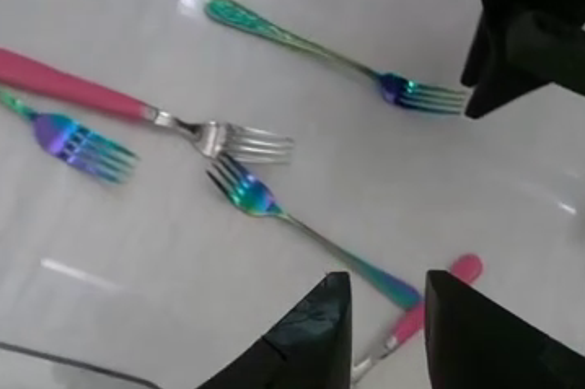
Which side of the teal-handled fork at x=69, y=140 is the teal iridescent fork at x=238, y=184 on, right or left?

right

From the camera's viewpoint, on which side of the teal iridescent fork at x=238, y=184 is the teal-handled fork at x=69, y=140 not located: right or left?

right

